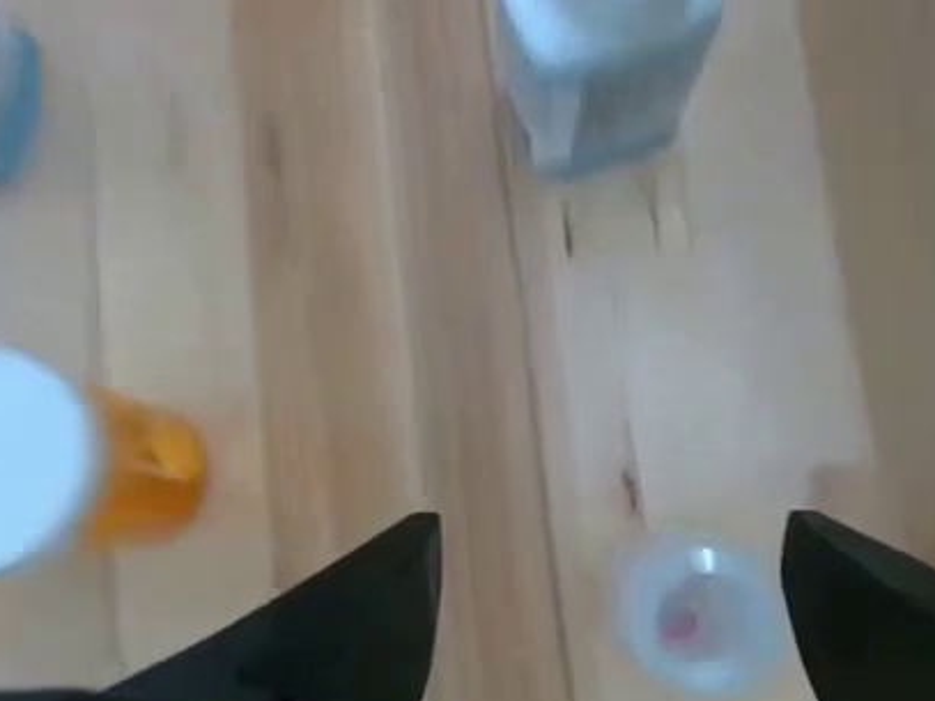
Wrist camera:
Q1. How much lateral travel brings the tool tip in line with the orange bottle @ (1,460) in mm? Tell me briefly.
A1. Looks like 116 millimetres to the left.

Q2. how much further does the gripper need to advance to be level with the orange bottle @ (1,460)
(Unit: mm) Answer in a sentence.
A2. I'd say 34 millimetres.

